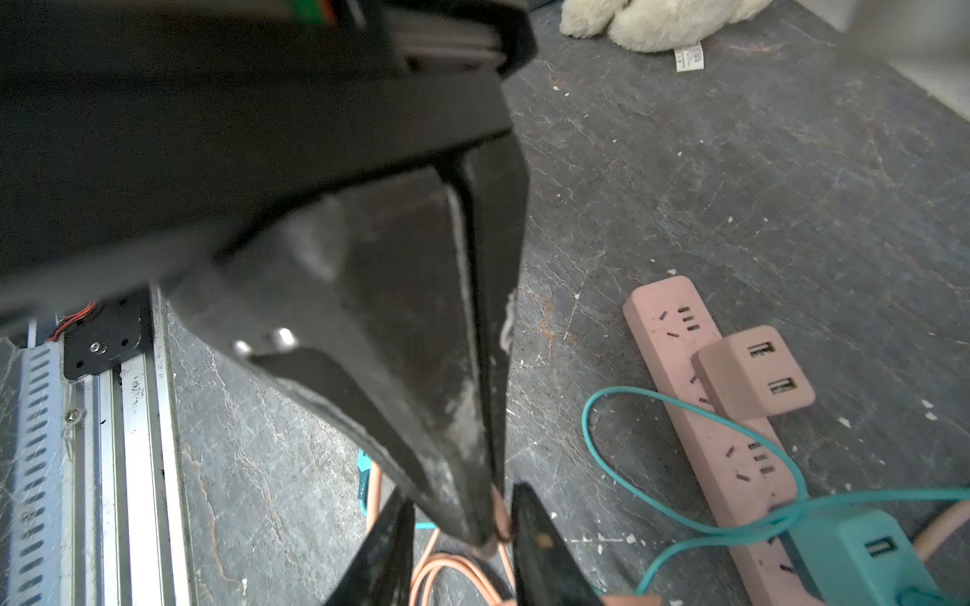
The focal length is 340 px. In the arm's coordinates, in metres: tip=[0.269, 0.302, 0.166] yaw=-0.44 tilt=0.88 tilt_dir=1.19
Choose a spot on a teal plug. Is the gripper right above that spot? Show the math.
Teal plug: at (857, 562)
Where the gripper would land: (469, 497)
Offset right in the picture ≈ 0.161 m
Offset up in the picture ≈ -0.027 m
Picture right, in the arm's axes = (cos(yaw), sin(yaw)) = (cos(-0.44), sin(-0.44)) = (0.905, -0.426)
Picture up, in the arm's axes = (-sin(yaw), cos(yaw)) = (0.426, 0.905)
Move = offset right × picture right + offset up × picture up = 0.161 × (0.905, -0.426) + (-0.027) × (0.426, 0.905) = (0.134, -0.093) m
Target = tip + move = (0.269, 0.302) + (0.134, -0.093) = (0.403, 0.209) m
Length of the move = √(0.134² + (-0.093)²) = 0.163 m
Lined up (within 0.02 m)? 0.163 ≥ 0.02, so no
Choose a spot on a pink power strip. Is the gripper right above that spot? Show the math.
Pink power strip: at (745, 481)
Where the gripper would land: (469, 497)
Offset right in the picture ≈ 0.153 m
Offset up in the picture ≈ 0.000 m
Picture right, in the arm's axes = (cos(yaw), sin(yaw)) = (cos(-0.44), sin(-0.44)) = (0.905, -0.426)
Picture up, in the arm's axes = (-sin(yaw), cos(yaw)) = (0.426, 0.905)
Move = offset right × picture right + offset up × picture up = 0.153 × (0.905, -0.426) + 0.000 × (0.426, 0.905) = (0.138, -0.065) m
Target = tip + move = (0.269, 0.302) + (0.138, -0.065) = (0.407, 0.237) m
Length of the move = √(0.138² + (-0.065)²) = 0.153 m
Lined up (within 0.02 m)? 0.153 ≥ 0.02, so no
